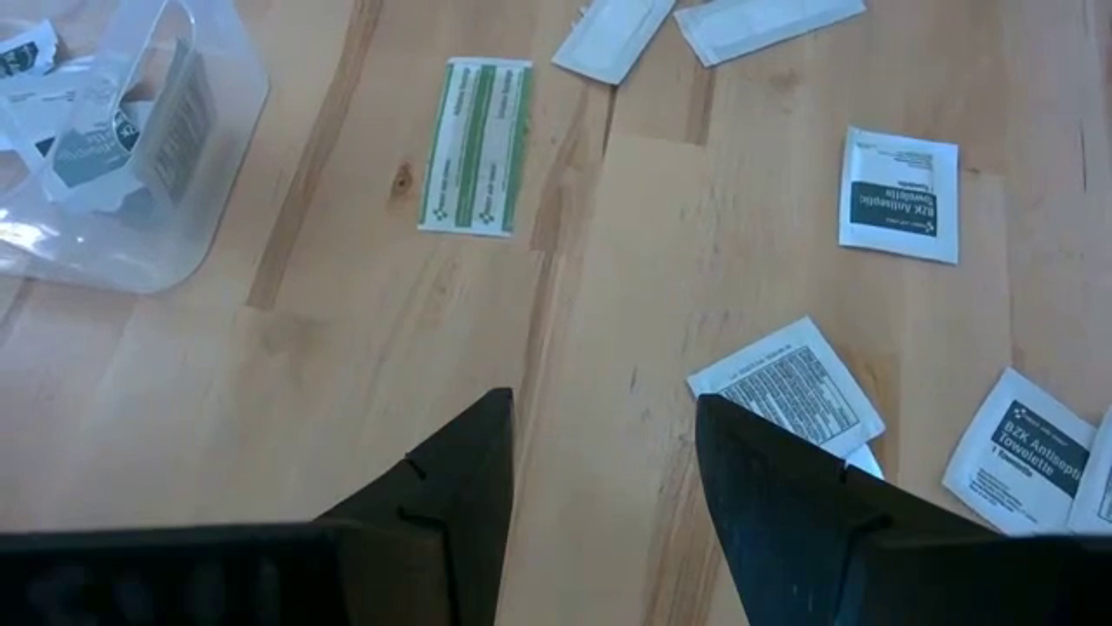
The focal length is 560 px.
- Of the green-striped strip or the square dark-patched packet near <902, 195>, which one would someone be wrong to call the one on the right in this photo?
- The green-striped strip
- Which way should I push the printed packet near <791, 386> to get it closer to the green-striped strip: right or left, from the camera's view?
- Left
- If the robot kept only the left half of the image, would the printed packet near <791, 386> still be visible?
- No
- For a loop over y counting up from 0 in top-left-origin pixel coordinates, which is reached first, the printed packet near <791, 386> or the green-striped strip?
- The green-striped strip
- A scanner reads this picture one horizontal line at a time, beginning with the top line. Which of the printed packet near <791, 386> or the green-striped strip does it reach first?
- The green-striped strip
